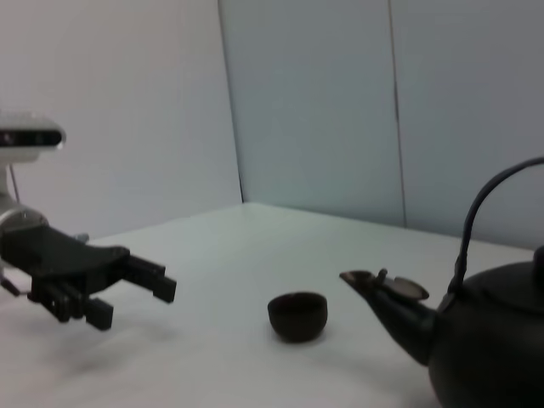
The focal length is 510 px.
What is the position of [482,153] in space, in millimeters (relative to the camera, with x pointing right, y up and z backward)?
(256, 65, -648)

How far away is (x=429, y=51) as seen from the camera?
2.193ft

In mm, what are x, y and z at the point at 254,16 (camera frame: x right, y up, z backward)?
(-40, 327, -898)

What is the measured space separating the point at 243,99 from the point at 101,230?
35.3 centimetres

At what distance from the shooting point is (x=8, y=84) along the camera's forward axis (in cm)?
75.2

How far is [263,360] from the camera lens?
16.04 inches

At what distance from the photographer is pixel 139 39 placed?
871mm

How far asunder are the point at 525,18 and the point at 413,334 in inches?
17.36

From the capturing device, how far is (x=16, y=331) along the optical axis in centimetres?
51.4

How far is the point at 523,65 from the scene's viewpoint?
23.03 inches

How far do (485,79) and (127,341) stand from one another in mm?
496

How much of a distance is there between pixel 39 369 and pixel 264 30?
0.66 meters

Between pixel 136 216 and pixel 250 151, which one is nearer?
pixel 136 216

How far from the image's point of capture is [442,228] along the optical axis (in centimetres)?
72.1

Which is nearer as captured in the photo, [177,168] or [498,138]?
[498,138]

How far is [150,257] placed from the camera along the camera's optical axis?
732 mm

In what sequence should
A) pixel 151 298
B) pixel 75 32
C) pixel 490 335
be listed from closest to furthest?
pixel 490 335 < pixel 151 298 < pixel 75 32

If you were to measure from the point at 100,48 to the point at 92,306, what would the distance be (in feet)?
1.85

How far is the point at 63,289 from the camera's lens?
15.48 inches

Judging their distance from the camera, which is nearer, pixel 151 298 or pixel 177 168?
pixel 151 298

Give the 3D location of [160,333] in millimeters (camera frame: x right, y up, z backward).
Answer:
(-108, -119, -477)

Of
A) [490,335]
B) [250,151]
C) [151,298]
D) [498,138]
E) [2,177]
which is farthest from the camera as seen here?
[250,151]

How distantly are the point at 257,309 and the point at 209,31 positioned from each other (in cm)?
62.4
